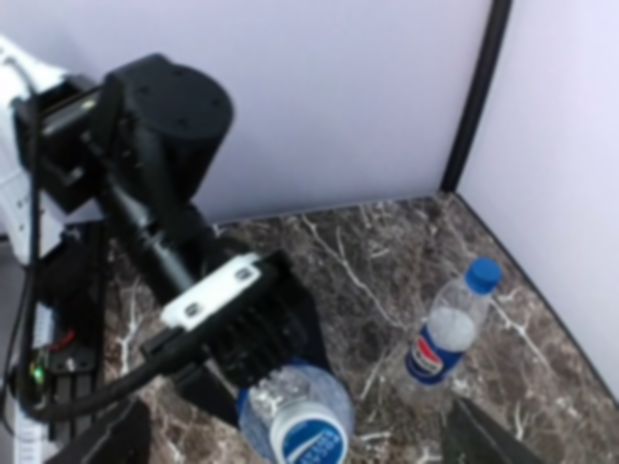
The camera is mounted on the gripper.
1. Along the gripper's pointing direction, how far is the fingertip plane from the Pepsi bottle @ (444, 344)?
21.2 centimetres.
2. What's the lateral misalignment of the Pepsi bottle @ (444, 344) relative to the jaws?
Right: 14.5 centimetres.
